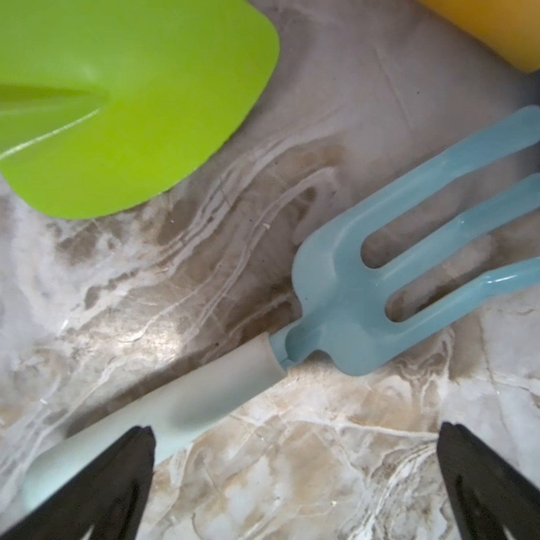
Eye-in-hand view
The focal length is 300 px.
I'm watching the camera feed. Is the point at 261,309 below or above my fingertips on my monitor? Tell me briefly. The point at 261,309 appears above the fingertips in the camera image.
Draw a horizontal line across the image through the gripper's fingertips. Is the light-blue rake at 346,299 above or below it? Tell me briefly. In the image, the light-blue rake at 346,299 is above the gripper's fingertips.
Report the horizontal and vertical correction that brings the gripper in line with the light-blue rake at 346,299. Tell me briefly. 1.8 cm right and 2.5 cm up in the tool frame.
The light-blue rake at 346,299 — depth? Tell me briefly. 11.8 cm, roughly.
